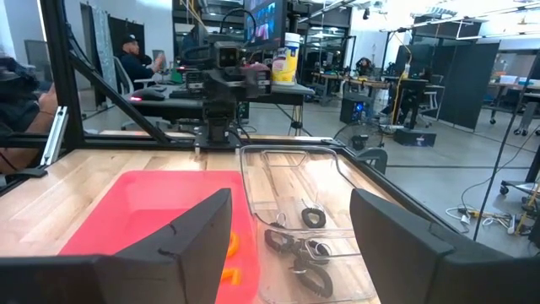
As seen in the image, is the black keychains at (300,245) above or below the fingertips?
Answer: below
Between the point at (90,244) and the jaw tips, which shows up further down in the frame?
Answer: the point at (90,244)
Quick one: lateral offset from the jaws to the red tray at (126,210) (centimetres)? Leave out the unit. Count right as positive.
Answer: -22.9
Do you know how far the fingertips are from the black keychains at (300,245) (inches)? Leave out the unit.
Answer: 12.4
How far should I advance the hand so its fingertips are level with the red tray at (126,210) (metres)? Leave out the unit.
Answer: 0.267
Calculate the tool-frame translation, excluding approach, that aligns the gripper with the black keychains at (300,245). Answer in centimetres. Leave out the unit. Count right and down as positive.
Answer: [3.8, 21.0]
